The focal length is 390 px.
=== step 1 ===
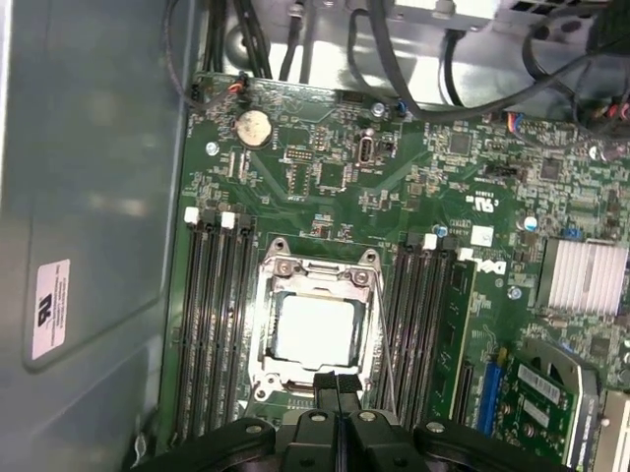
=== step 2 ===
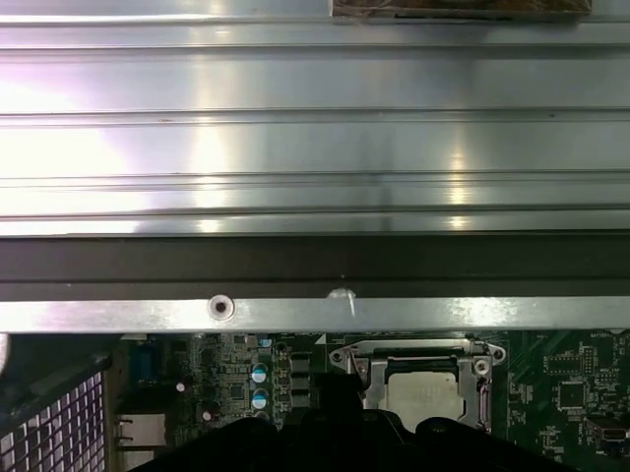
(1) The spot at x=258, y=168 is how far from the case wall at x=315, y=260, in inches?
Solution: Between the case wall at x=315, y=260 and the spot at x=258, y=168, the distance is 7.0 inches.
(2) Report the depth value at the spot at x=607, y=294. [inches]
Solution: The depth of the spot at x=607, y=294 is 3.0 inches.
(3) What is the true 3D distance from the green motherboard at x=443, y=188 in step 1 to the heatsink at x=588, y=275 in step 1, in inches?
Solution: The vector from the green motherboard at x=443, y=188 in step 1 to the heatsink at x=588, y=275 in step 1 has a length of 4.1 inches.
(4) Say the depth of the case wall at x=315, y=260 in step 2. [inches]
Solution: The depth of the case wall at x=315, y=260 in step 2 is 3.0 inches.
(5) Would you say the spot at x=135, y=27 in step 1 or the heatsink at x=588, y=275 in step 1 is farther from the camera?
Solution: Of the pair the spot at x=135, y=27 in step 1 and the heatsink at x=588, y=275 in step 1, the one farther out is the heatsink at x=588, y=275 in step 1.
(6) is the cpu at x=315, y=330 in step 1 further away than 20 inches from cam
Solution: nope
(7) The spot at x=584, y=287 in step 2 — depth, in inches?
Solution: The estimated depth of the spot at x=584, y=287 in step 2 from the camera is 3.0 inches.
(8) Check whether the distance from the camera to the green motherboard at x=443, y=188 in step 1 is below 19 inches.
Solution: yep
